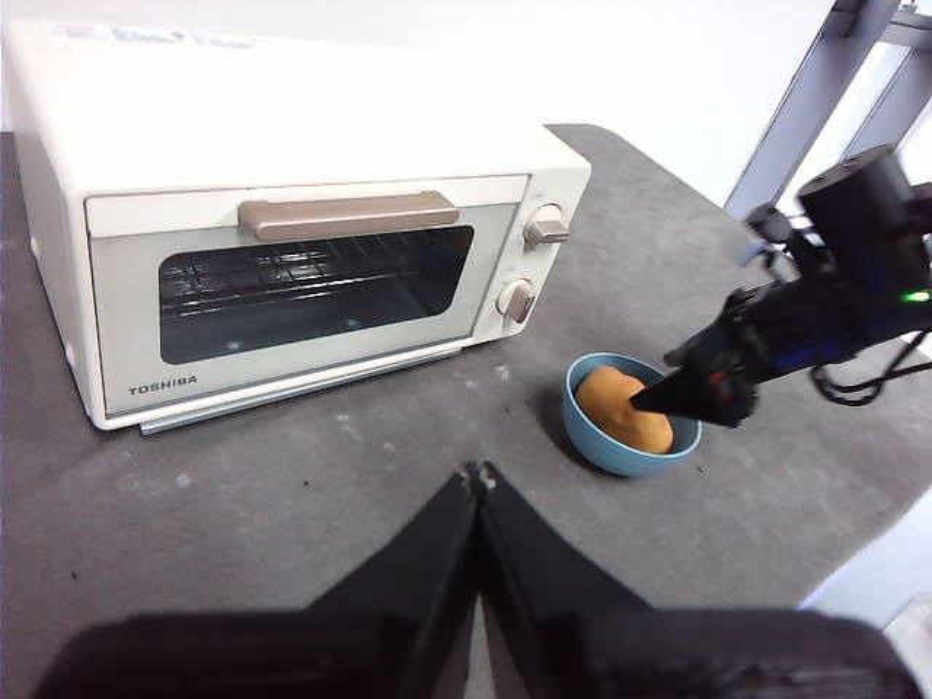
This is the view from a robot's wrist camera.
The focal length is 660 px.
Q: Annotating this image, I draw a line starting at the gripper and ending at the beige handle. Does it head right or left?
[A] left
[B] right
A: [A] left
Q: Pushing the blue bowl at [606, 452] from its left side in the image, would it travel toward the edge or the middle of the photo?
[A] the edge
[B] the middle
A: [A] the edge
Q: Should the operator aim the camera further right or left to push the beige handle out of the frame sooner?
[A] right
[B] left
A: [A] right
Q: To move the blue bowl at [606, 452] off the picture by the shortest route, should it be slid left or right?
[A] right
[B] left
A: [A] right
